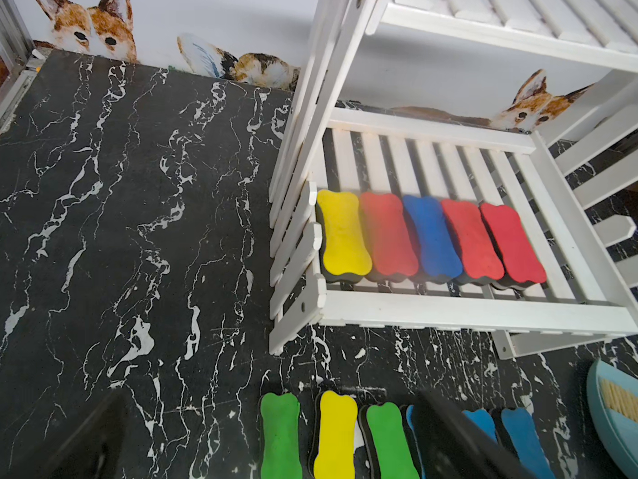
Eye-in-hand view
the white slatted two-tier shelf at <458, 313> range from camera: 248 mm
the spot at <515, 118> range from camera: 670 mm
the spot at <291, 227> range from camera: 273 mm
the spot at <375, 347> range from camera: 369 mm
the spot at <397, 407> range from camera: 328 mm
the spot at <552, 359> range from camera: 438 mm
